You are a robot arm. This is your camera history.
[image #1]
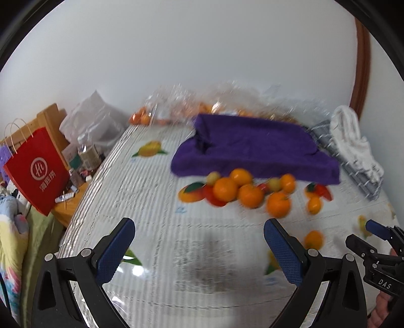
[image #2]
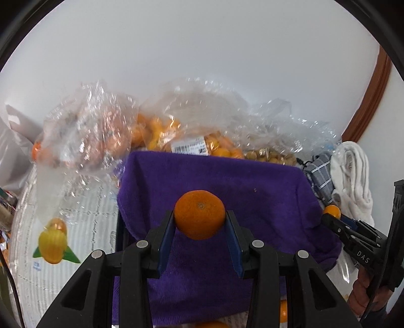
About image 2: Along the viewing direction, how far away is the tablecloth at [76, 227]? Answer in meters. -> The tablecloth at [76, 227] sits about 0.145 m away.
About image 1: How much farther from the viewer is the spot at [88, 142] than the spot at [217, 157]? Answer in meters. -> Depth difference is 0.115 m.
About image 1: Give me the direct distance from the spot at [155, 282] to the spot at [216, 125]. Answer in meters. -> Roughly 0.391 m.
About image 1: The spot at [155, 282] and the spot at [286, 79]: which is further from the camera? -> The spot at [286, 79] sits farther back.
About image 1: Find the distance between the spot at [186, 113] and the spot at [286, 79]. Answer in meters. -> About 0.398 m.
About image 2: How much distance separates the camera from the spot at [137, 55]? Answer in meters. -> About 0.201 m from the camera.
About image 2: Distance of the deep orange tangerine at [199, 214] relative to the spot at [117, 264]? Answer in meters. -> Around 0.064 m.
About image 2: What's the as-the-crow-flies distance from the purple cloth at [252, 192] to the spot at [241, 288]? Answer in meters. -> They're about 0.158 m apart.
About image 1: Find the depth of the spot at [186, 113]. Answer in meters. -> Maybe 0.423 m.
